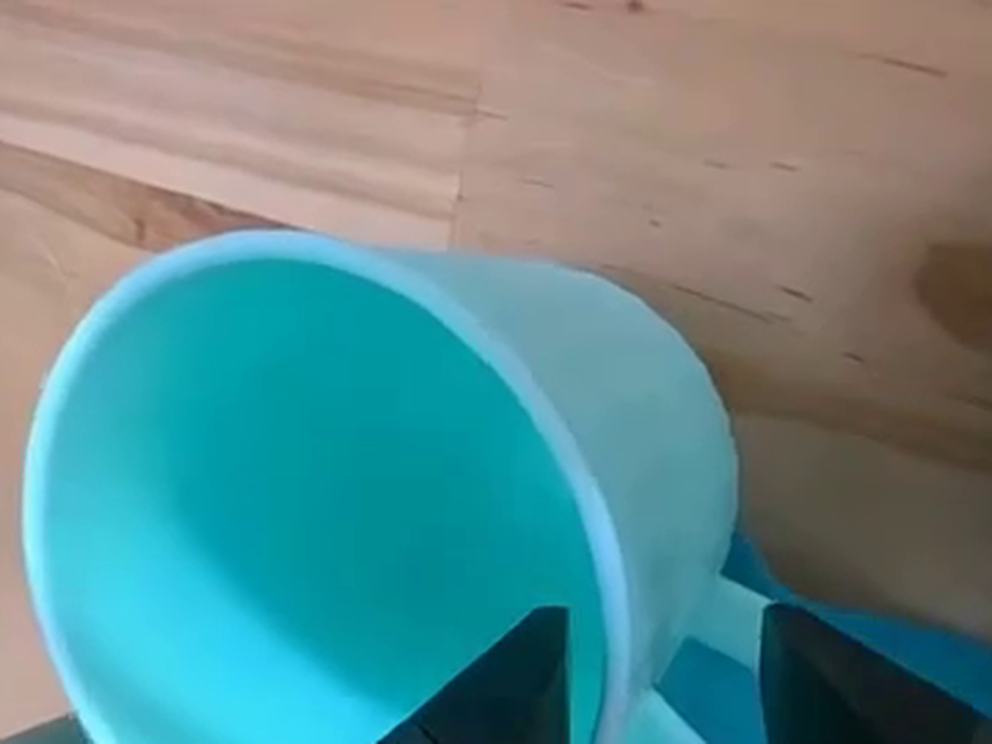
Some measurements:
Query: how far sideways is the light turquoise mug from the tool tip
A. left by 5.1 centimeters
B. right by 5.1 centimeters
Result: A
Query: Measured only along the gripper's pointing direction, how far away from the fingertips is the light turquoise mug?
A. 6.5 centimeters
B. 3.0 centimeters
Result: A
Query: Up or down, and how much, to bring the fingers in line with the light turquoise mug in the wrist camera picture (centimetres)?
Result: up by 0.4 centimeters
